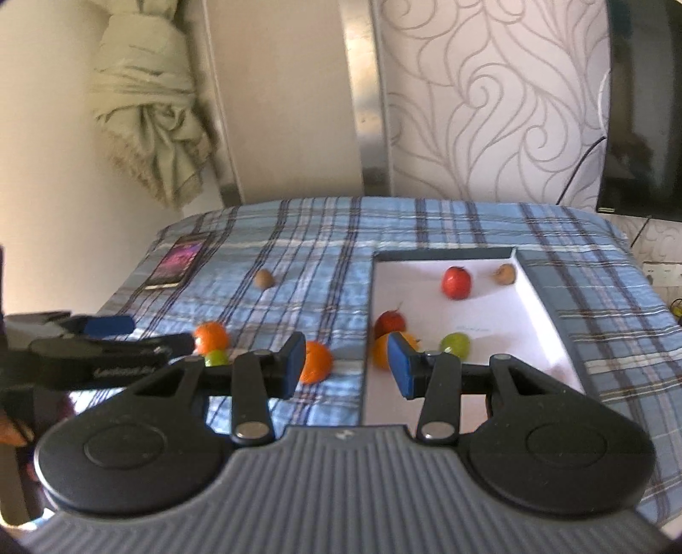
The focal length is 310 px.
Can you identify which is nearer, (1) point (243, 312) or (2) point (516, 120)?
(1) point (243, 312)

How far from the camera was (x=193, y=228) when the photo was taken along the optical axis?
580mm

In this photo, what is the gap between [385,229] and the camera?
0.481 m

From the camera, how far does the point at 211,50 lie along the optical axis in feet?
1.649

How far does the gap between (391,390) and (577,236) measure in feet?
1.269

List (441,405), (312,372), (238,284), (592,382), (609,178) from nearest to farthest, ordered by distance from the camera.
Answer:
1. (441,405)
2. (592,382)
3. (312,372)
4. (238,284)
5. (609,178)

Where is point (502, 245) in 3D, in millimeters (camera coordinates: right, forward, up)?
(223, 412, 23)

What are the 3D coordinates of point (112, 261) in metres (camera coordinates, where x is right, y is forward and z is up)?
(-0.503, 0.548, 0.000)

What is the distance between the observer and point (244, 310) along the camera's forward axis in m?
0.359

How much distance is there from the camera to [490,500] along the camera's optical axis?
36 mm

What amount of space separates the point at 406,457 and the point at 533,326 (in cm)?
29.0

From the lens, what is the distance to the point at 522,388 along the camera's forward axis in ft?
0.235

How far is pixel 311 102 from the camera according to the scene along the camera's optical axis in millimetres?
548

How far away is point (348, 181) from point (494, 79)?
0.366 metres

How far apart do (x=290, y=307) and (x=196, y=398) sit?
293 millimetres

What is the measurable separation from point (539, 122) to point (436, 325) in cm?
50.5

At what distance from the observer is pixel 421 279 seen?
0.359 meters

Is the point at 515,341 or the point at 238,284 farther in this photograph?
the point at 238,284

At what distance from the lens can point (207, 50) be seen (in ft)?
1.643

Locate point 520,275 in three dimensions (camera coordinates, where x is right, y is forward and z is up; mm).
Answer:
(196, 317, -15)

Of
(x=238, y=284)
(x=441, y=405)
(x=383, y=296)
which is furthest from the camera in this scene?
(x=238, y=284)

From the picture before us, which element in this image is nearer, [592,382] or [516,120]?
[592,382]

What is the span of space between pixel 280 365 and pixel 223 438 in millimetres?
37
